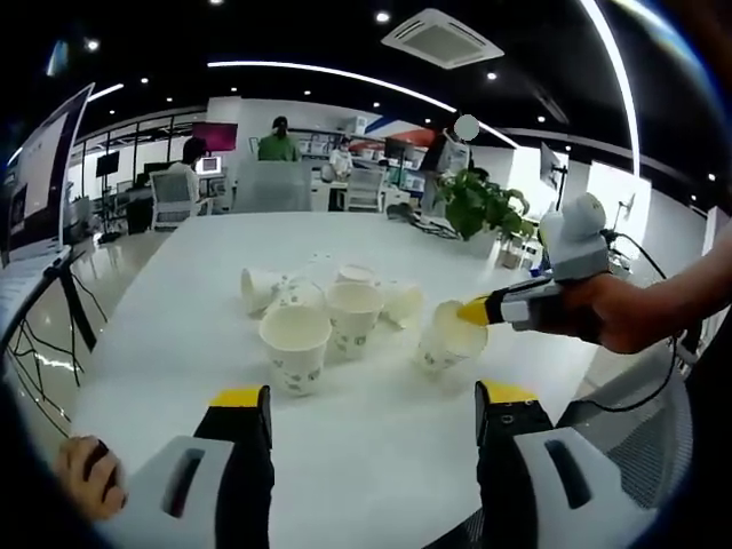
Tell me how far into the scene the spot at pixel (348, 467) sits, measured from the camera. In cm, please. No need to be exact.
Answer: 17
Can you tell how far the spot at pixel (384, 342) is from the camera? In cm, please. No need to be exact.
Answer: 35
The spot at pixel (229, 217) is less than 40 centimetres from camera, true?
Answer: no
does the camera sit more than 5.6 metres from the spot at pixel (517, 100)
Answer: no
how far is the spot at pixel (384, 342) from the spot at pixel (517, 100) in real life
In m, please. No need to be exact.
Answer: 4.82
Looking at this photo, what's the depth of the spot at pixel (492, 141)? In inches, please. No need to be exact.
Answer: 191
